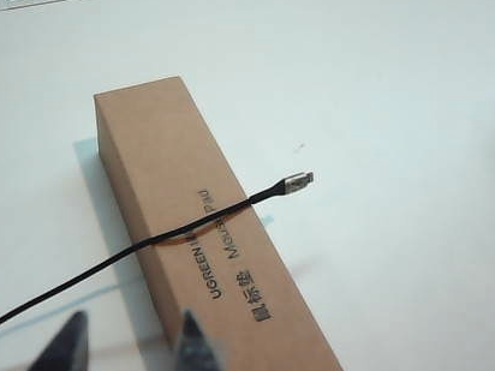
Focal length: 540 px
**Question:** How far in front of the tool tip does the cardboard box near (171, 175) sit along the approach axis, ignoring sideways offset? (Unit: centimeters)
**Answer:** The cardboard box near (171, 175) is 21.2 centimeters ahead.

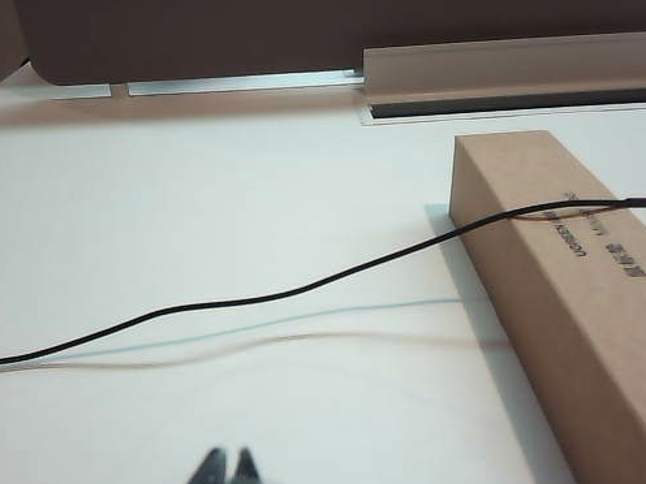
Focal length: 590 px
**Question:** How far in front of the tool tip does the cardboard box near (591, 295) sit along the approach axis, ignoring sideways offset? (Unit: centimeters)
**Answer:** The cardboard box near (591, 295) is 15.1 centimeters ahead.

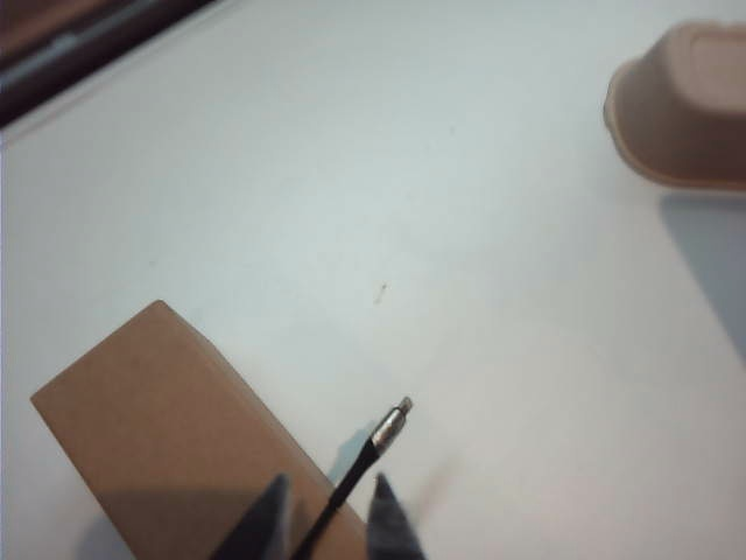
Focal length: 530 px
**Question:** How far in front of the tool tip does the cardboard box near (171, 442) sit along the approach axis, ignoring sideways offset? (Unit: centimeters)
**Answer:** The cardboard box is 9.0 centimeters ahead.

